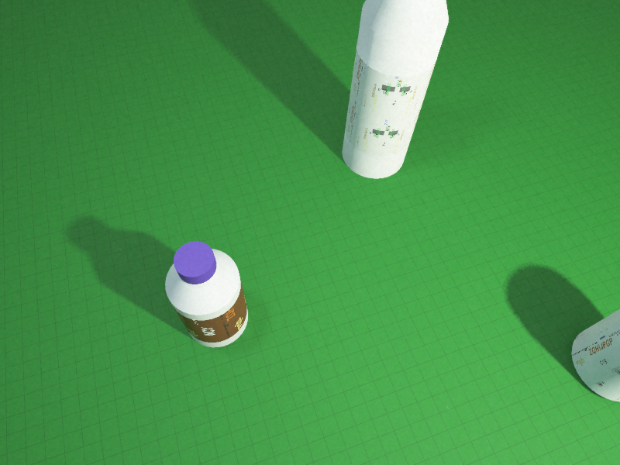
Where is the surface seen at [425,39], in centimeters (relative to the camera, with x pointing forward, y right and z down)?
(38.2, 9.6, -16.1)

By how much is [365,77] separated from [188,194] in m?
0.234

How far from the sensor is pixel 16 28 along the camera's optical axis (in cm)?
65.9

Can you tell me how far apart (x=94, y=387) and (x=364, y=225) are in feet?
1.013

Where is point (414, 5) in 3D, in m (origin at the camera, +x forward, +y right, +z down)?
(0.364, 0.083, -0.182)

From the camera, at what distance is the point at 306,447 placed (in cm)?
38.9

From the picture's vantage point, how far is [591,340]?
0.405 meters

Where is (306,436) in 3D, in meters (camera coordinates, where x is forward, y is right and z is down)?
(0.394, -0.003, 0.176)

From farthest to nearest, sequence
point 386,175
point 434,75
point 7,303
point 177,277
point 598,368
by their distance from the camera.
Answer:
point 434,75 > point 386,175 > point 7,303 > point 598,368 > point 177,277

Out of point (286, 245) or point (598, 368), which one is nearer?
point (598, 368)

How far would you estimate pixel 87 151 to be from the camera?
54.7 centimetres

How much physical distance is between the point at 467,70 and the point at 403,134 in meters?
0.238

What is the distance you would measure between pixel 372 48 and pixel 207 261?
23.3cm

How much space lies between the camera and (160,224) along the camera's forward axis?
0.498 metres

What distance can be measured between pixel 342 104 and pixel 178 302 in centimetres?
36.3

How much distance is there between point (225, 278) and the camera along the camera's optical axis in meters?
0.360

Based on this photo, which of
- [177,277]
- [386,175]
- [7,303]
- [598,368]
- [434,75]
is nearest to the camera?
[177,277]

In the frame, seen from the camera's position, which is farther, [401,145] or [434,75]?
[434,75]

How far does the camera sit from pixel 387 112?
45.0 cm

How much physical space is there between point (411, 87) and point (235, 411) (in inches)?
13.18

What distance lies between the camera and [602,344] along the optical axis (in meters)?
0.388

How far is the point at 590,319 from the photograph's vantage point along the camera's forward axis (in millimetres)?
457

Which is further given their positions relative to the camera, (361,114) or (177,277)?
(361,114)
